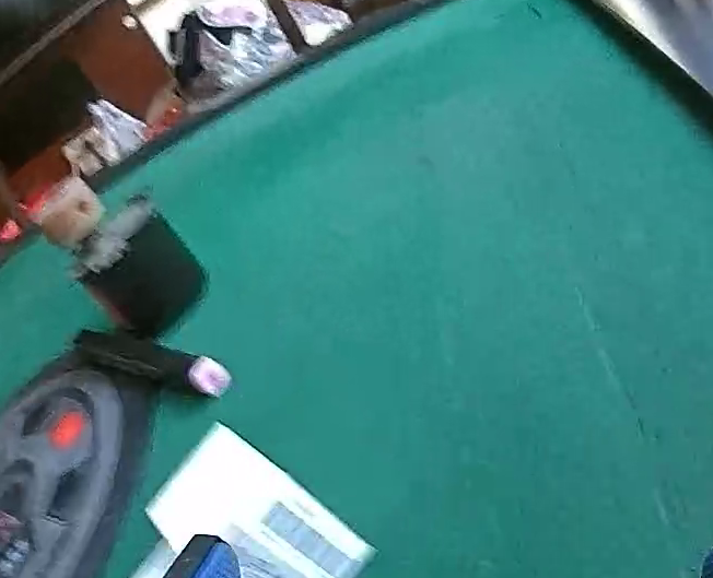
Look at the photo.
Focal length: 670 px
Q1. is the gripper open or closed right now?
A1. looks open, though only the fingertips at the bottom edge are visible

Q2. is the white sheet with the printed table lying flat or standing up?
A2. lying flat

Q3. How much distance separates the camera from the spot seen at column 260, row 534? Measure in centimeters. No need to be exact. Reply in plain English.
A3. The depth at the spot seen at column 260, row 534 is 16 cm.

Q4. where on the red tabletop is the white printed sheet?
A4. The tabletop is green, not red, and the sheet is near its bottom left in the view.

